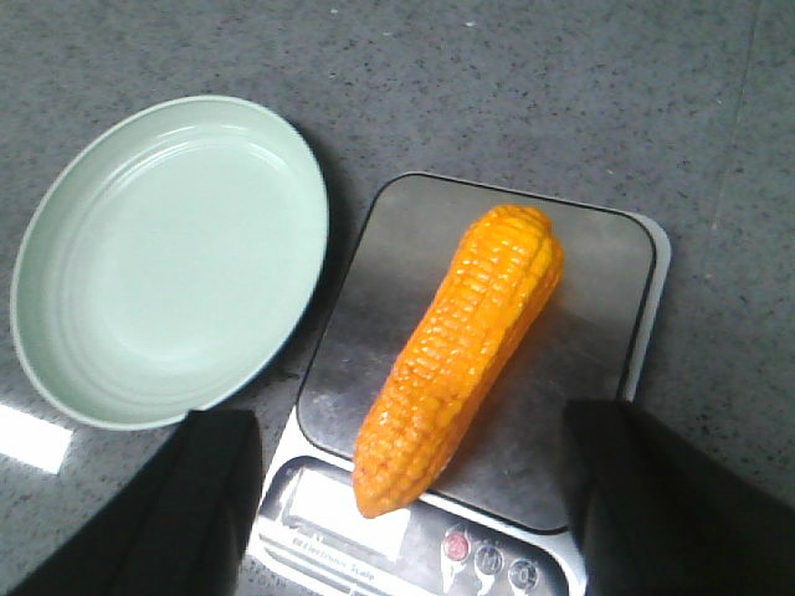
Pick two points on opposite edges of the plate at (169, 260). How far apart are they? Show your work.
True size: about 20.4 cm
Edges: (39, 392), (297, 133)
Apparent size = sqrt((297 - 39)^2 + (392 - 133)^2) = 366 px
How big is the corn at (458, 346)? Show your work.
True size: about 14.2 cm
Edges: (361, 512), (538, 212)
Apparent size = sqrt((538 - 361)^2 + (512 - 212)^2) = 348 px
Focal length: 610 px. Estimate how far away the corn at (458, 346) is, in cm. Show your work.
Distance = focal length * true size / apparent size = 610 * 14.2 / 348 = 24.9 cm
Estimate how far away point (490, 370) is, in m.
0.242
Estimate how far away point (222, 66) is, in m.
0.432
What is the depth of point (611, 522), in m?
0.080
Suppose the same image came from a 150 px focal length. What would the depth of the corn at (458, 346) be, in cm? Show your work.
Distance = focal length * true size / apparent size = 150 * 14.2 / 348 = 6.1 cm
